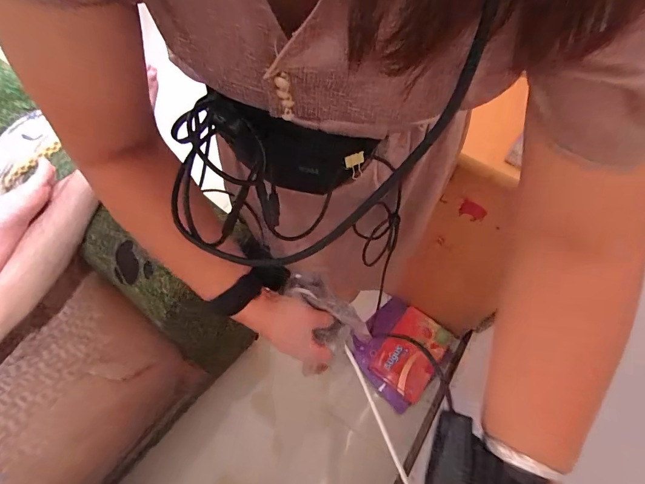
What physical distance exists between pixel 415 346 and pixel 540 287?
2.945ft

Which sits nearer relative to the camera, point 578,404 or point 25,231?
point 578,404

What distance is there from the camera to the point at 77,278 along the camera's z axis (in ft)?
2.906

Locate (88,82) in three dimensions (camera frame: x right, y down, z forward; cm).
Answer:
(-18.7, -12.8, 28.0)

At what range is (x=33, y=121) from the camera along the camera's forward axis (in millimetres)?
748

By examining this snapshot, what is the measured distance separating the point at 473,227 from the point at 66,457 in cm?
92.0

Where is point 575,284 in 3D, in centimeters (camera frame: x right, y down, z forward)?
(19.4, 3.2, 26.9)

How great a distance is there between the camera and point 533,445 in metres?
0.277

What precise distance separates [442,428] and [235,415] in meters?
1.266

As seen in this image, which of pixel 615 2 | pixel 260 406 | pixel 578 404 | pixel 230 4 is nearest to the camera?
pixel 615 2

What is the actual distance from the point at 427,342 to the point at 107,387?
0.885m

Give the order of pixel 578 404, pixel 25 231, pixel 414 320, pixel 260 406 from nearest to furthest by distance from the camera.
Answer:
1. pixel 578 404
2. pixel 25 231
3. pixel 414 320
4. pixel 260 406

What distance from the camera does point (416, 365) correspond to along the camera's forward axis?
1101 millimetres

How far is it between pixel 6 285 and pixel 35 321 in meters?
0.256

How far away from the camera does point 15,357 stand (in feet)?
2.397

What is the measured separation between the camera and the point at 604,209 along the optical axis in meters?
0.245

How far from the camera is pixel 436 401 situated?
1.053 m

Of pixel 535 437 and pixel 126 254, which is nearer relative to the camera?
pixel 535 437

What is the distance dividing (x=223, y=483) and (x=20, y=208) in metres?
1.101

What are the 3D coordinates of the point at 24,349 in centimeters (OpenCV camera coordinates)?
(-63.9, 23.1, 75.1)

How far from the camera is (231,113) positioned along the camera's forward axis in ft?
1.213

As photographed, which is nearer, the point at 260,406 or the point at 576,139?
the point at 576,139

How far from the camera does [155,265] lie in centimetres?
63.9
